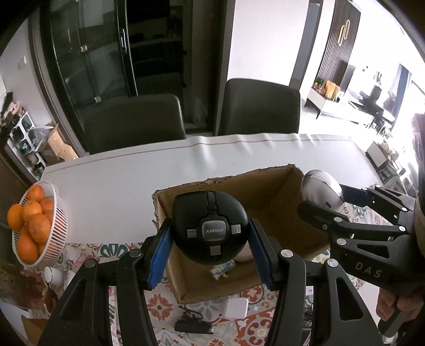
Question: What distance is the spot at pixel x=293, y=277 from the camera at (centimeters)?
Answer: 5.7 centimeters

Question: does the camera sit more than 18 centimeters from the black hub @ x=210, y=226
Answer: no

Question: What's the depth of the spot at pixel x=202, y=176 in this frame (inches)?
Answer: 16.3 inches

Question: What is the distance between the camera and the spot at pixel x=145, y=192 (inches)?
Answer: 14.9 inches

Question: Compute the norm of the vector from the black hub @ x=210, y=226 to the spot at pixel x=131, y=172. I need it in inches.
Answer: 15.0 inches

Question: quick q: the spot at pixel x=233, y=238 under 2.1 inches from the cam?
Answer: no

